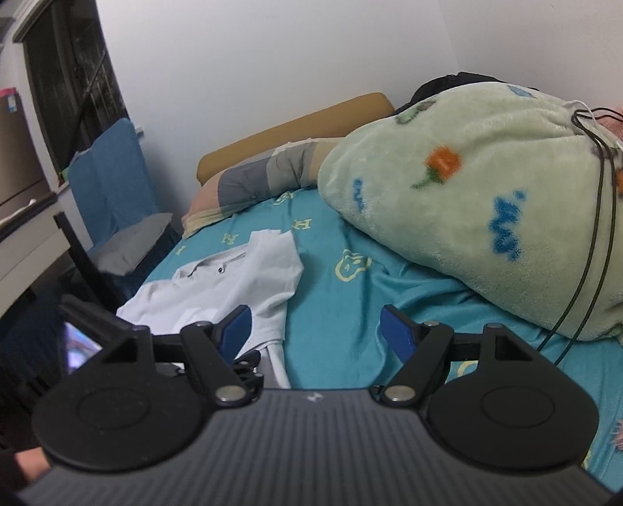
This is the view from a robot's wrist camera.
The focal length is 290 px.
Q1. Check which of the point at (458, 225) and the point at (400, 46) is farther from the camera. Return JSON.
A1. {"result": "point at (400, 46)"}

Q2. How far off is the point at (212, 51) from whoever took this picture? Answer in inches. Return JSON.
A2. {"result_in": 40.5}

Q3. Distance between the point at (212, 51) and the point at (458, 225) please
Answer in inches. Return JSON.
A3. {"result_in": 50.4}

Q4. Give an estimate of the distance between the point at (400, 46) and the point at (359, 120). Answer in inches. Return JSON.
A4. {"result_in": 16.1}

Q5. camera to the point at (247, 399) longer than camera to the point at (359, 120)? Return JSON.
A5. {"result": false}

